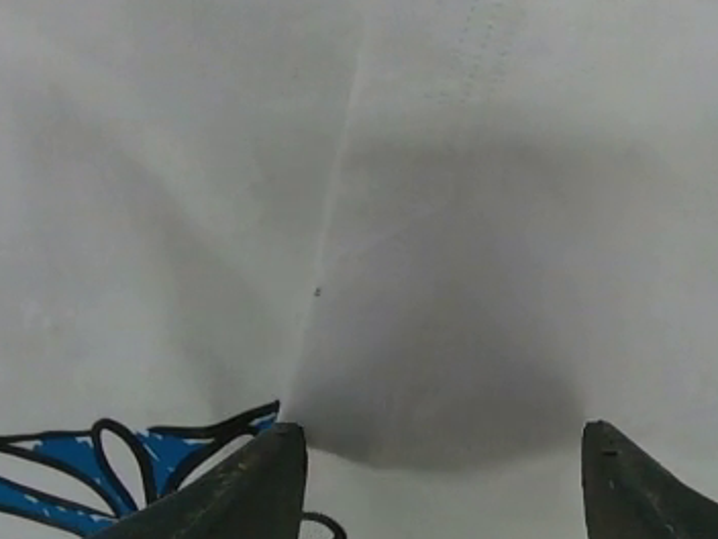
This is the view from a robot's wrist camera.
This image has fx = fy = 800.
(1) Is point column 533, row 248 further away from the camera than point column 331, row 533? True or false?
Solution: false
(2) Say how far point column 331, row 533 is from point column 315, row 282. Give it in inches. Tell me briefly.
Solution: ~2.2 inches
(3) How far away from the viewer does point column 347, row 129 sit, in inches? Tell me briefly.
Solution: 5.5 inches or so.
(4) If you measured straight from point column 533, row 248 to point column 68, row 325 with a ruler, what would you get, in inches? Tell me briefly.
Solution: Roughly 3.4 inches in a straight line.
